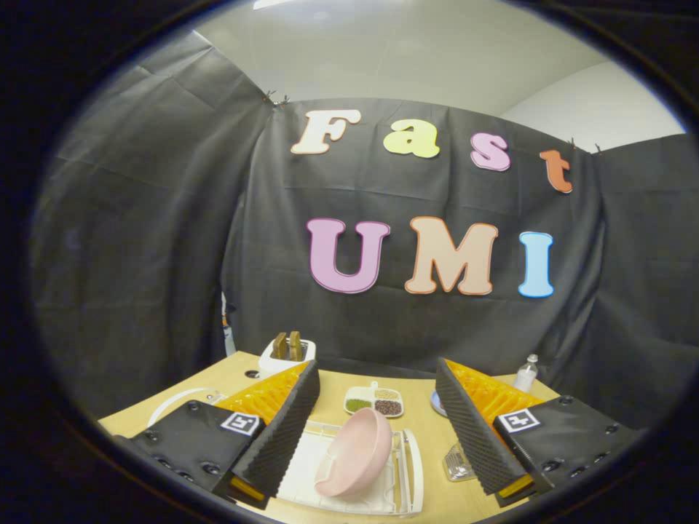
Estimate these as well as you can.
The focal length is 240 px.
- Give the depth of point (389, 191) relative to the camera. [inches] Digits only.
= 37.0
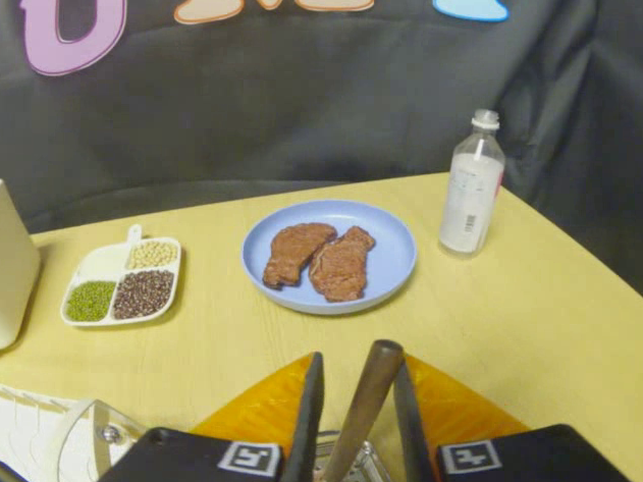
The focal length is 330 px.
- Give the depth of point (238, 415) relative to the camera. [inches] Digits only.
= 3.6
